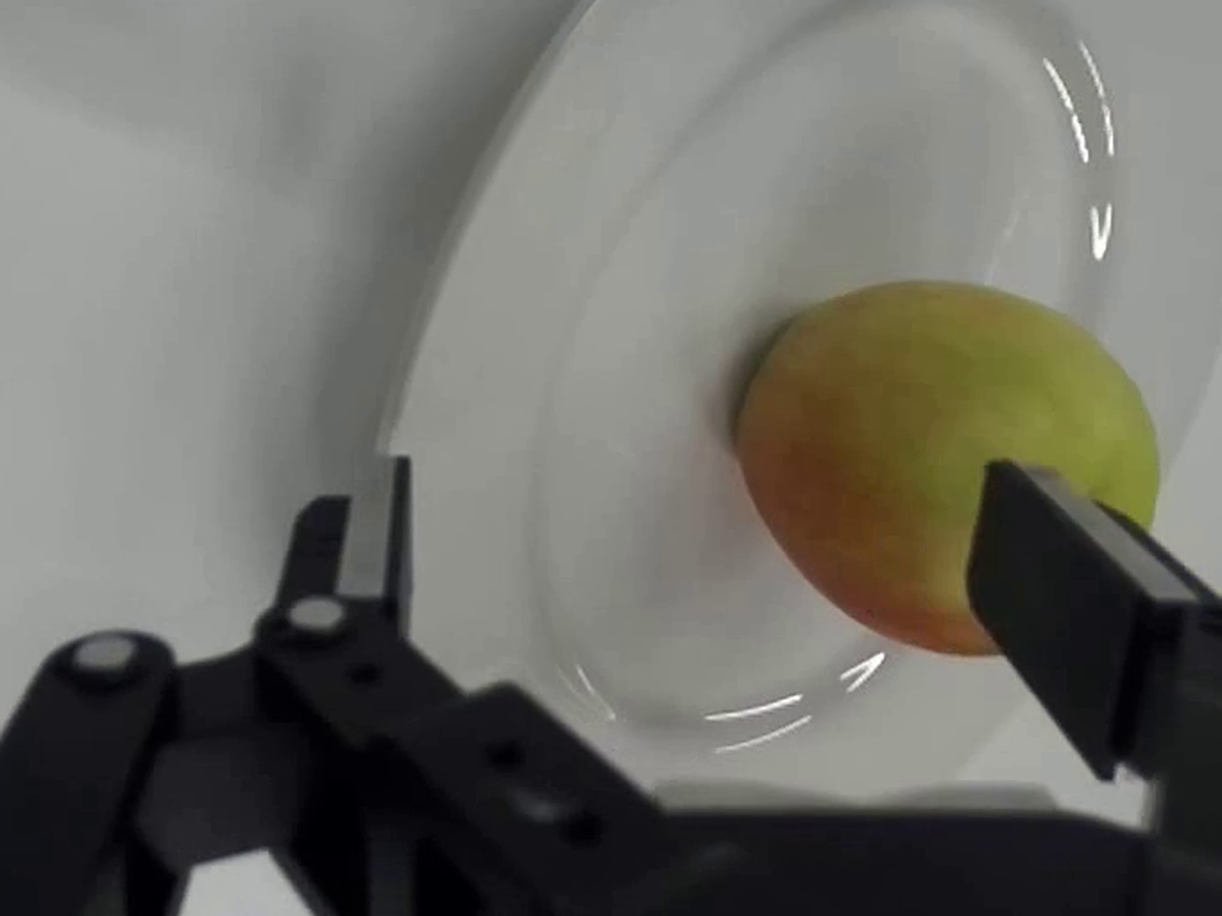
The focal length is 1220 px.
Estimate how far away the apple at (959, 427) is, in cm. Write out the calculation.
Real size ≈ 6.9 cm
Edge pixels: (796, 570), (1077, 325)
Size in pixels = √((1077 − 796)² + (570 − 325)²) = 373 px
Depth = focal length × real size / size in pixels = 1220 × 6.9 / 373 = 22.6 cm
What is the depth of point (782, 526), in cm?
24.0
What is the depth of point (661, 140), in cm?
21.7
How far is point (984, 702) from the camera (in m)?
0.360
